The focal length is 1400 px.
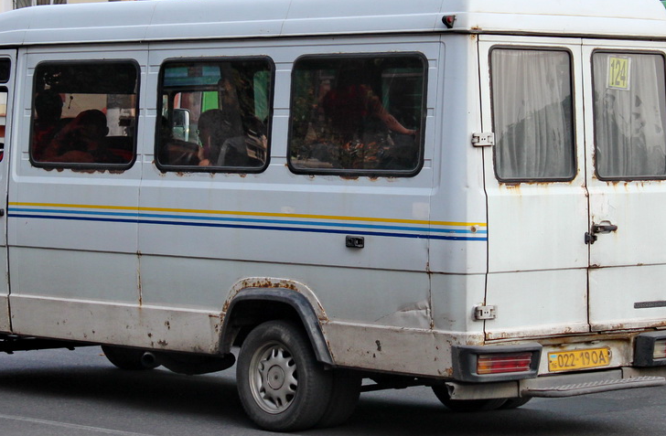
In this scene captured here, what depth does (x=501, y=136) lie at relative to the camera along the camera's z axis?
26.0 feet

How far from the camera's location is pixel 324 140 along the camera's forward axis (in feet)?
27.4

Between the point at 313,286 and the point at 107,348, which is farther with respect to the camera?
the point at 107,348

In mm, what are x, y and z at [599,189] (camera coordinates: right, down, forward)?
(1584, -169, 8340)

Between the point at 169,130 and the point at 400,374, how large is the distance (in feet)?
7.68

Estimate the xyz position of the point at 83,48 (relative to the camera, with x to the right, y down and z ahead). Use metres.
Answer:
(-1.71, -1.16, 9.56)

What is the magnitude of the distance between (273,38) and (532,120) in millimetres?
1697

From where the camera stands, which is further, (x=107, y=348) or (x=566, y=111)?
(x=107, y=348)

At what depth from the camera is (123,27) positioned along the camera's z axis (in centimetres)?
934

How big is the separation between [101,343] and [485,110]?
3.28m

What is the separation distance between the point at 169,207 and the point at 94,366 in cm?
321

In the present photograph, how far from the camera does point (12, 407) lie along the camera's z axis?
9589mm

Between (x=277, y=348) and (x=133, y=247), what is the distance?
129 cm

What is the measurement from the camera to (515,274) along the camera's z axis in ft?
25.8

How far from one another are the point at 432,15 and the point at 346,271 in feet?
5.14

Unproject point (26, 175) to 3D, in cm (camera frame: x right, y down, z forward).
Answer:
(-216, -30, 980)

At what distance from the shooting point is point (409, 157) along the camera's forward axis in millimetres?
7954

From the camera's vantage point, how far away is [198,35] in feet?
29.3

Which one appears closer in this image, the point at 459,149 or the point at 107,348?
the point at 459,149

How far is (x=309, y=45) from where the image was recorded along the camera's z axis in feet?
27.7

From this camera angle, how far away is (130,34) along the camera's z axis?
929 centimetres
